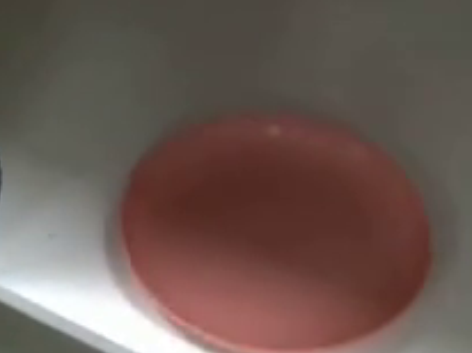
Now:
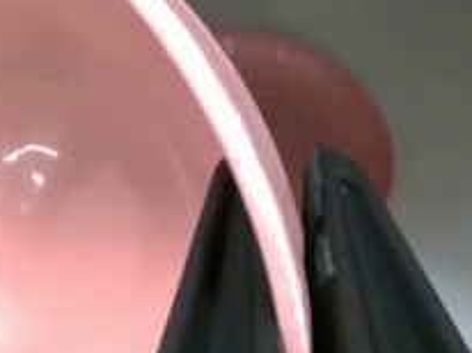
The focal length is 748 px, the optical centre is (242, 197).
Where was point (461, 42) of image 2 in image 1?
out of view
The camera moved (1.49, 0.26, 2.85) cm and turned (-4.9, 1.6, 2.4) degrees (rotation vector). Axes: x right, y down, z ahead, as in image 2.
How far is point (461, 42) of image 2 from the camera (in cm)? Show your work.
In image 1: out of view, so can't triangulate
Estimated depth ≈ 40.3 cm
